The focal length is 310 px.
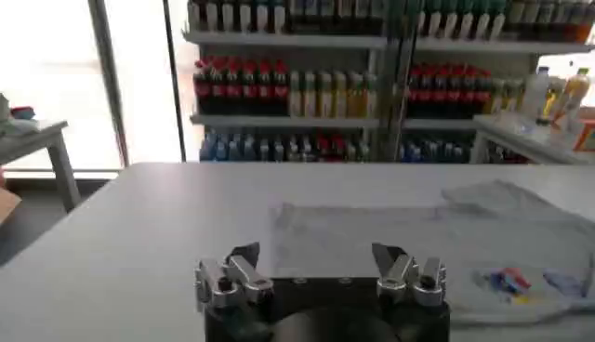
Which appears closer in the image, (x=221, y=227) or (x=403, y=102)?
(x=221, y=227)

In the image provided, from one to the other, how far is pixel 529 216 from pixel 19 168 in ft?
9.511

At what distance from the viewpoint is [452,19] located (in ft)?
4.416

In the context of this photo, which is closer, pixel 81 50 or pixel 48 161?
pixel 81 50

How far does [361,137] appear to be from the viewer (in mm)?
1683

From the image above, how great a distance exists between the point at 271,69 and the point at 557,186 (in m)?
1.136

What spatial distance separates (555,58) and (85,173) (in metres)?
3.118

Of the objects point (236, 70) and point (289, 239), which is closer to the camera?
point (289, 239)

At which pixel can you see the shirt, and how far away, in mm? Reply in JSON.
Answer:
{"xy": [418, 237], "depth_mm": 474}

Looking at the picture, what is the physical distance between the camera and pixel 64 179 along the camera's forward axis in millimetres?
1095

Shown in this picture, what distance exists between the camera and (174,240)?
44.5 cm

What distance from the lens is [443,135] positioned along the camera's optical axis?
169.9cm

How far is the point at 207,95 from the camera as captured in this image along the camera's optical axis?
4.576 ft

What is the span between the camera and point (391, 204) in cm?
56.5

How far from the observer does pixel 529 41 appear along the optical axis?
4.682ft

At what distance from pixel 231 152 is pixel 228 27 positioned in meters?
0.554

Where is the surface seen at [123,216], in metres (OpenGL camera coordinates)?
(-0.283, -0.073, -0.499)

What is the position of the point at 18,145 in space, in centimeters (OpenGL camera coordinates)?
(-78.9, 7.4, -86.4)
